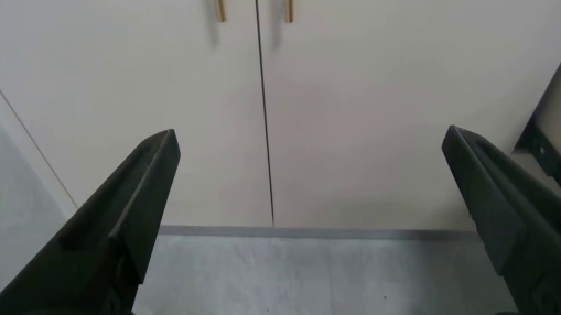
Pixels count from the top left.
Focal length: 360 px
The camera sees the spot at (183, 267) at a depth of 33.4 inches.
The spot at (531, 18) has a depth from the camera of 17.4 inches.
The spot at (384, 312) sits 30.0 inches from the camera.
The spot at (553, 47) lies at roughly 18.4 inches from the camera.
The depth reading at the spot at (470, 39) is 18.3 inches.
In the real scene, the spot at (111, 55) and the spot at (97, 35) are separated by 1.2 inches, point to point.
